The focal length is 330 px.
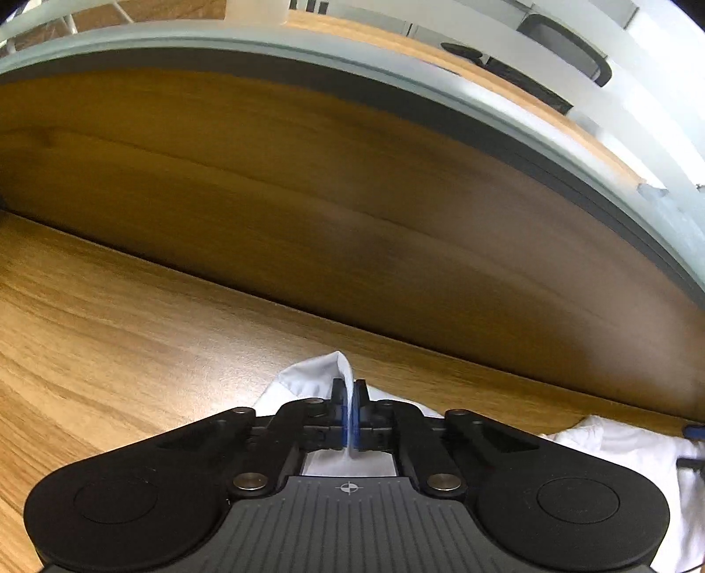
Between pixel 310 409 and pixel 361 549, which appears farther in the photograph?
pixel 310 409

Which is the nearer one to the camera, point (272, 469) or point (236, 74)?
point (272, 469)

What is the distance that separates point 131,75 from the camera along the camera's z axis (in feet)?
0.29

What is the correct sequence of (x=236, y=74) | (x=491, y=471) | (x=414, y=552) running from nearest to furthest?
(x=414, y=552) < (x=491, y=471) < (x=236, y=74)

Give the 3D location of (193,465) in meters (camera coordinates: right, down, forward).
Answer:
(-0.035, 0.036, 0.061)

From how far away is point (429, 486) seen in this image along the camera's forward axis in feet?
0.19

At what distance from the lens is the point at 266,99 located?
10.1 centimetres

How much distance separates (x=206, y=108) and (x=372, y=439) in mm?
137

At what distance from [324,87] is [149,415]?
179mm

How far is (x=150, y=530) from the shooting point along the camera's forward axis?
0.04m

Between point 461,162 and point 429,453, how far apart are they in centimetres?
10.0

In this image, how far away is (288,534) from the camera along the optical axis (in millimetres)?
45

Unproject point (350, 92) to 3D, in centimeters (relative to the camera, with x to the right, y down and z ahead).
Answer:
(0.0, -7.2, 9.5)

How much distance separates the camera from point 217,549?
39 mm

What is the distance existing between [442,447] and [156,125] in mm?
162

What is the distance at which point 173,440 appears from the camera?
0.237 ft

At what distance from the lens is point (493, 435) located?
8.1 cm

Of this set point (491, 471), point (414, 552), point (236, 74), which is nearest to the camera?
point (414, 552)

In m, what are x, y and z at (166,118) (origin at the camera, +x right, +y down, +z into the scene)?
(-0.079, -0.080, 0.108)

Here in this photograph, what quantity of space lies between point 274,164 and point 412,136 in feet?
0.19

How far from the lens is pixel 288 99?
10.1 cm

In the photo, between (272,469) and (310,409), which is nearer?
(272,469)

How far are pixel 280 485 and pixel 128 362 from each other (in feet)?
0.51
